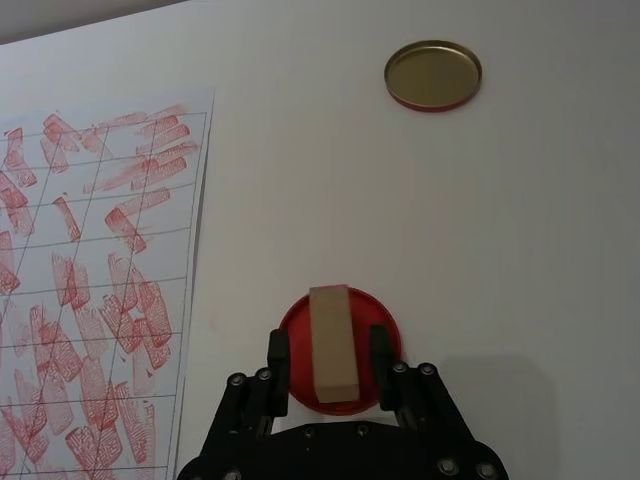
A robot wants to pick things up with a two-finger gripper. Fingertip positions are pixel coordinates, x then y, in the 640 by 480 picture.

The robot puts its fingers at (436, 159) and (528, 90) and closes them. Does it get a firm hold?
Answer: No

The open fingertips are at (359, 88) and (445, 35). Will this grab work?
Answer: No

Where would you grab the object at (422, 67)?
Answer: [[370, 76], [495, 87]]

